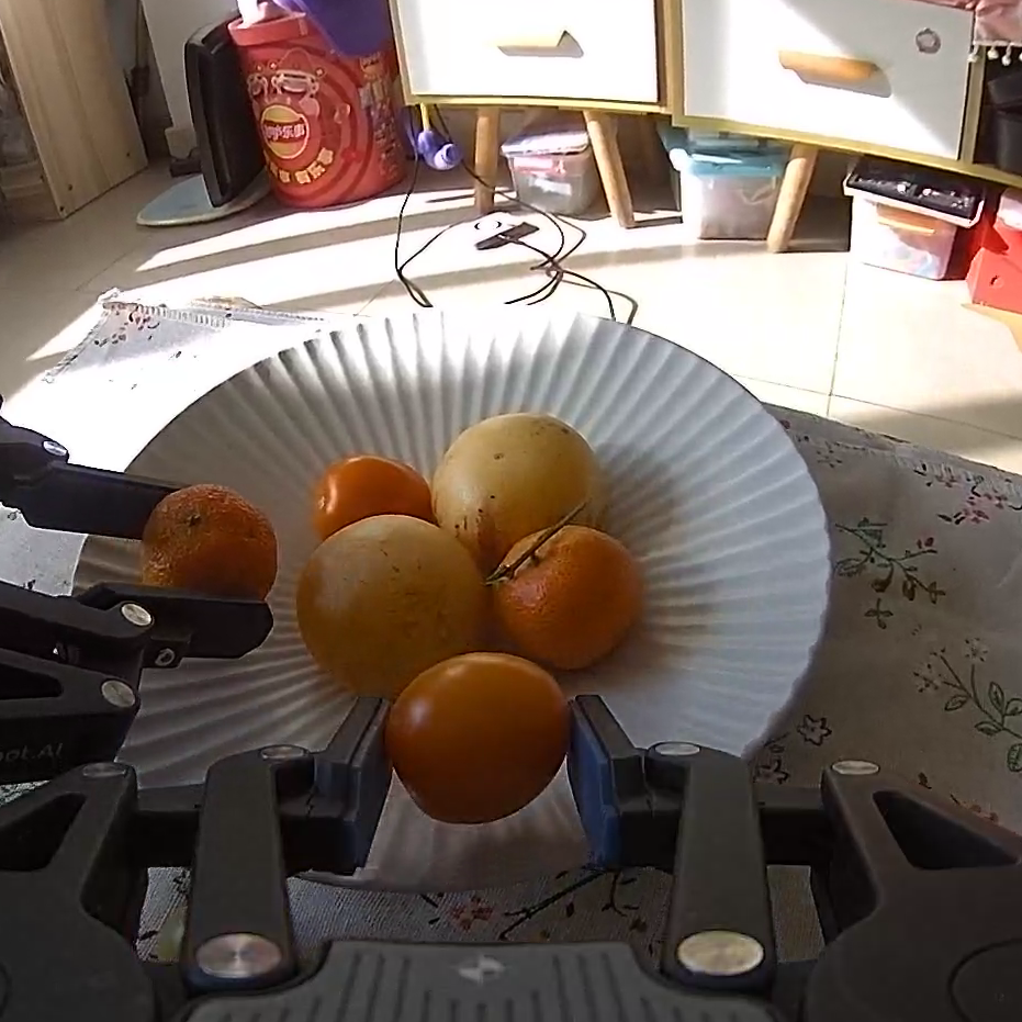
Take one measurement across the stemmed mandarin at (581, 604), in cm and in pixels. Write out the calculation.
Physical span ~ 3.4 cm
Endpoints: (509, 552), (625, 636)
Span in the image = sqrt((625 - 509)**2 + (636 - 552)**2) = 143 px
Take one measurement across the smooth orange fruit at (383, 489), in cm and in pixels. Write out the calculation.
Physical span ~ 3.3 cm
Endpoints: (314, 502), (427, 482)
Span in the image = sqrt((427 - 314)**2 + (502 - 482)**2) = 115 px
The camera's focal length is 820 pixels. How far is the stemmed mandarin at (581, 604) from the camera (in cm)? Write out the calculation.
Depth = focal length * physical span / span in the image = 820 * 3.4 / 143 = 19.5 cm
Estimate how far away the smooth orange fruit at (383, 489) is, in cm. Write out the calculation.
Depth = focal length * physical span / span in the image = 820 * 3.3 / 115 = 23.5 cm
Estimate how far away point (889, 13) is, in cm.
68.9
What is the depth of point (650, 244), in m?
1.044
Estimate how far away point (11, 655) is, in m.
0.122
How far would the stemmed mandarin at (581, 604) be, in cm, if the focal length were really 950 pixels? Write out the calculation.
Depth = focal length * physical span / span in the image = 950 * 3.4 / 143 = 22.6 cm
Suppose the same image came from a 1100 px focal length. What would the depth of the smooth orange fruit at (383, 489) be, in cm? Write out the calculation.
Depth = focal length * physical span / span in the image = 1100 * 3.3 / 115 = 31.6 cm
